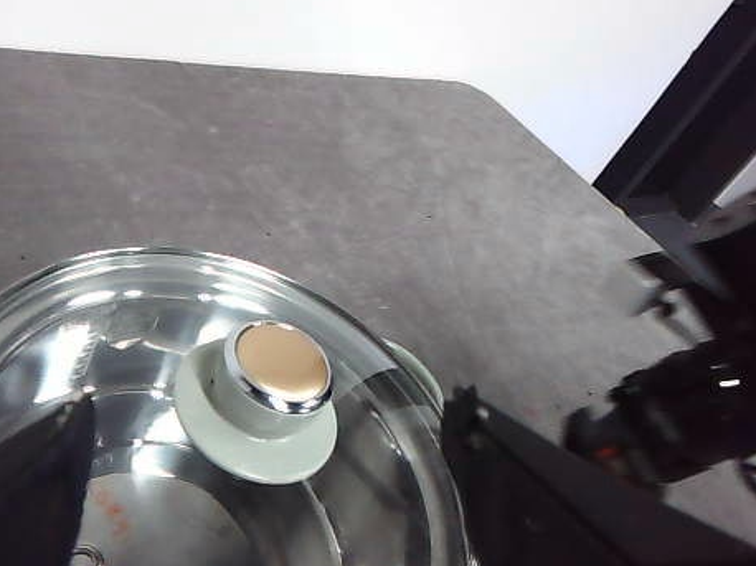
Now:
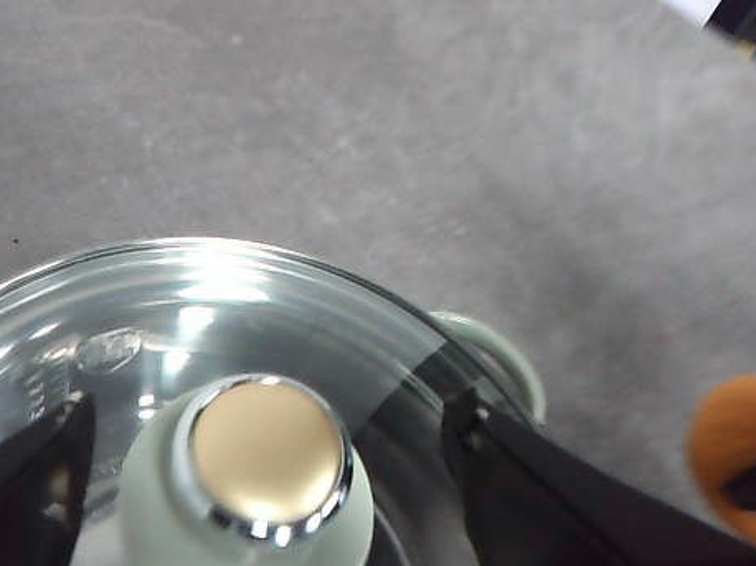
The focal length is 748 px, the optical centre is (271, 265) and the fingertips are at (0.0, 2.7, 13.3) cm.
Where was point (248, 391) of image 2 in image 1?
[271, 329]
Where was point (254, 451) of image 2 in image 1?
[274, 363]
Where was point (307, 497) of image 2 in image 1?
[303, 394]
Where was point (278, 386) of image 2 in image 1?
[290, 331]
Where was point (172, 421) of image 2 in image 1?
[209, 351]
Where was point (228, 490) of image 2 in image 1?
[259, 381]
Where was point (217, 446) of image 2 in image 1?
[252, 356]
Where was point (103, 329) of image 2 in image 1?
[132, 310]
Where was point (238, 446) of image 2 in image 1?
[264, 359]
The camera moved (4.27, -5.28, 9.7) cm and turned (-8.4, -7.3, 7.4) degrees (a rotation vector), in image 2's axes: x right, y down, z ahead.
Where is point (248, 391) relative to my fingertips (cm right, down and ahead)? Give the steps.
Match in image 1: (271, 329)
Lens distortion: small
Without the rotation = (271, 329) rotated by (8.4, 7.3, -7.4) degrees = (368, 213)
Shift in y = 213 - 391 = -178 px
Pixels from centre = 213 - 265 = -52 px
Depth = (focal length · move down - pixels from centre · move ahead) / shift = (748 · (-5.28) - (-52) · 9.7) / (-178) = (-3949.44 - (-504.4)) / (-178) = -3445.04 / (-178) = 19.4 cm
Right of the camera = (x - centre x) · depth / focal length = (248 - 271) · 19.4 / 748 = -0.6 cm
Down from the camera = (y - centre y) · depth / focal length = (391 - 265) · 19.4 / 748 = 3.3 cm
From the fingertips = (right, down, depth) - fingertips = (-0.6, 3.3, 19.4) - (0.0, 2.7, 13.3) = (-0.6, 0.6, 6.1) cm
Between the fingers? no
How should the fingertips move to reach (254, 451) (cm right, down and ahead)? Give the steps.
Match in image 1: (274, 363)
Lens distortion: small
Without the rotation = (274, 363) rotated by (8.4, 7.3, -7.4) degrees = (375, 246)
Shift in y = 246 - 451 = -205 px
Pixels from centre = 246 - 265 = -19 px
Depth = (focal length · move down - pixels from centre · move ahead) / shift = (748 · (-5.28) - (-19) · 9.7) / (-205) = (-3949.44 - (-184.3)) / (-205) = -3765.14 / (-205) = 18.4 cm
Right of the camera = (x - centre x) · depth / focal length = (254 - 271) · 18.4 / 748 = -0.4 cm
Down from the camera = (y - centre y) · depth / focal length = (451 - 265) · 18.4 / 748 = 4.6 cm
From the fingertips = (right, down, depth) - fingertips = (-0.4, 4.6, 18.4) - (0.0, 2.7, 13.3) = (-0.4, 1.9, 5.1) cm
Between the fingers? no
